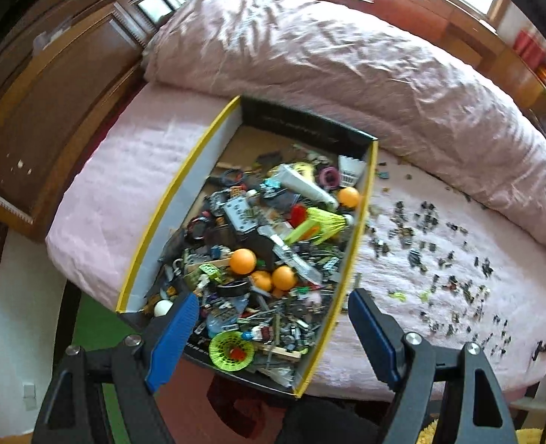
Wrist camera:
Input: So which is further, the spot at (353, 171) or the spot at (127, 296)?
Output: the spot at (353, 171)
Input: distance camera the spot at (456, 108)
Output: 16.5 in
Input: Along the viewing direction, how far away is the spot at (194, 46)?
Output: 17.9 in
Input: distance camera the spot at (316, 345)
Output: 11.7 in
Input: i need the depth for the spot at (98, 114)
Output: 18.9 in
Input: Find the distance between the spot at (194, 46) and the spot at (98, 114).
Output: 13.2 in
Input: The spot at (296, 166): more than 23 in from the lens or not? Return a boolean.
Output: false
